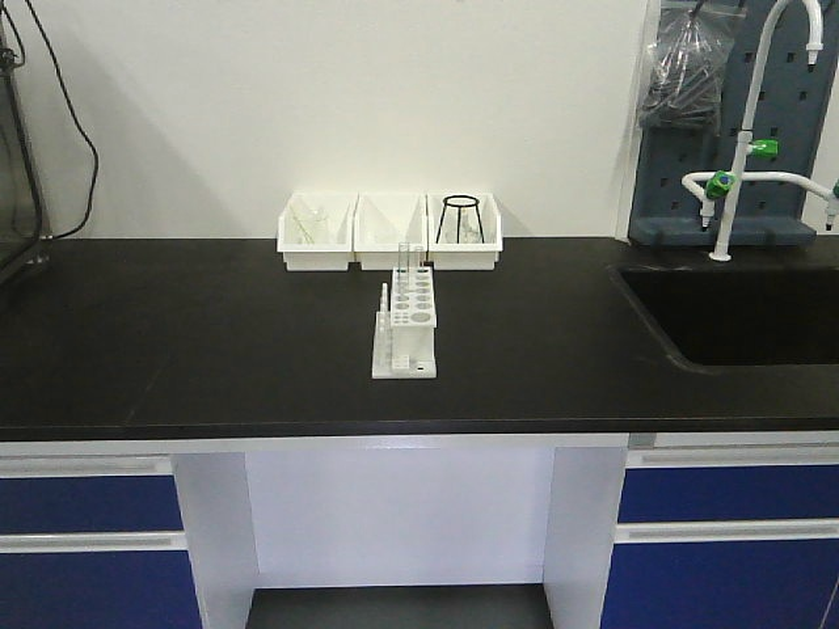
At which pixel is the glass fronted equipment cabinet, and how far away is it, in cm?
(21, 224), 150.0 cm
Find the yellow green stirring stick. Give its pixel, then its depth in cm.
(302, 227), 143.5 cm
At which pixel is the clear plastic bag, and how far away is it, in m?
(688, 50), 1.359 m
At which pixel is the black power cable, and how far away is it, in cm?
(43, 34), 135.9 cm
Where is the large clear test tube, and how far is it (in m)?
(403, 256), 1.350 m
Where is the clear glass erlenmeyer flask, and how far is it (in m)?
(459, 224), 1.460 m
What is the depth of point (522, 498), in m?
1.449
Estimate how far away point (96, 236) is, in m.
1.563
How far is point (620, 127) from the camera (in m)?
1.470
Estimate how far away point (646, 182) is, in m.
1.500
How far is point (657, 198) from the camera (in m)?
1.510
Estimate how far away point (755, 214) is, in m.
1.524
